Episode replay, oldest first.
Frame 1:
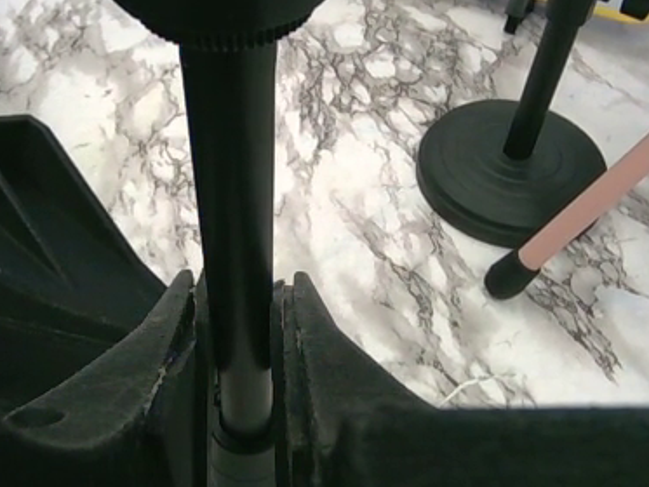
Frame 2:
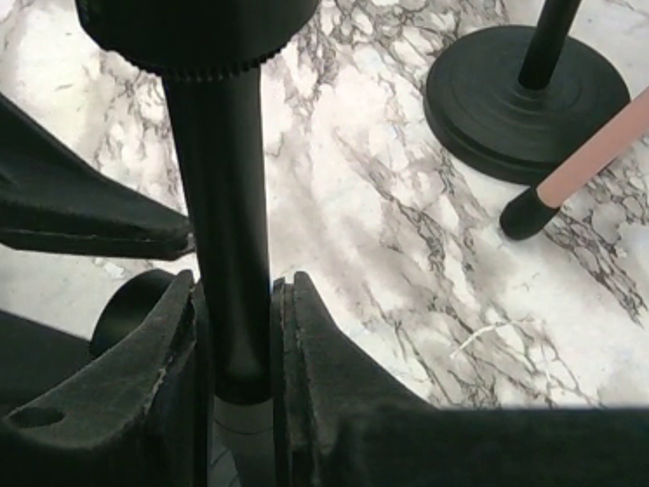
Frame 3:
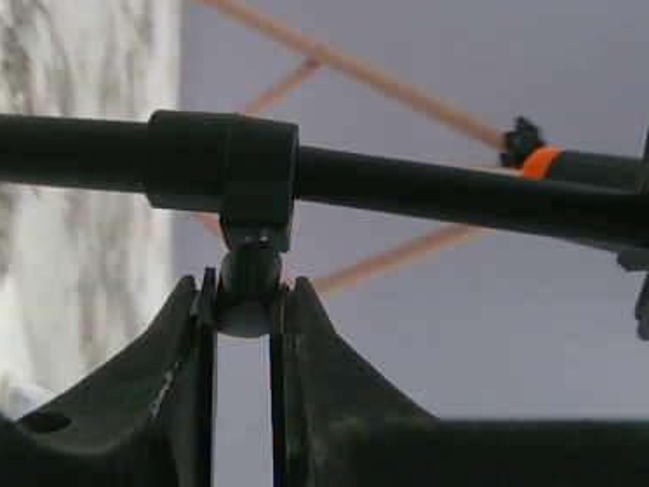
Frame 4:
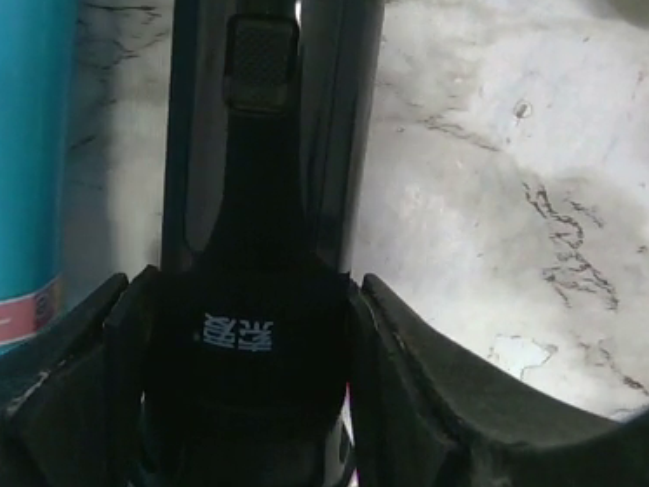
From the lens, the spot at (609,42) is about 5.7 inches away.
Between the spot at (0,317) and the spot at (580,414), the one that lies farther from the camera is the spot at (0,317).
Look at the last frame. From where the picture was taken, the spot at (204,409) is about 5.0 inches away.
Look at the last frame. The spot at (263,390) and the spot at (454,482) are 2.6 inches apart.
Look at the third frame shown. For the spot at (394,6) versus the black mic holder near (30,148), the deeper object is the spot at (394,6).
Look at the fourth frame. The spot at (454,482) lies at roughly 2.6 inches from the camera.
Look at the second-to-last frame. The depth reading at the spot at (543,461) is 1.4 inches.
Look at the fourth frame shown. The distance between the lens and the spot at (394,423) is 3.7 inches.
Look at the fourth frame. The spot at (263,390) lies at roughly 5.0 inches from the camera.
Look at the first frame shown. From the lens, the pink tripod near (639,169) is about 12.2 inches away.
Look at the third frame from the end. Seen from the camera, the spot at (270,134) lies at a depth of 14.8 inches.
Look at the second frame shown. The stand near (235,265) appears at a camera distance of 4.2 inches.
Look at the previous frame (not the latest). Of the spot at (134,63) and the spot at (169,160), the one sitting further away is the spot at (134,63).
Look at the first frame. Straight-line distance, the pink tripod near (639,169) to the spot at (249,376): 9.5 inches.
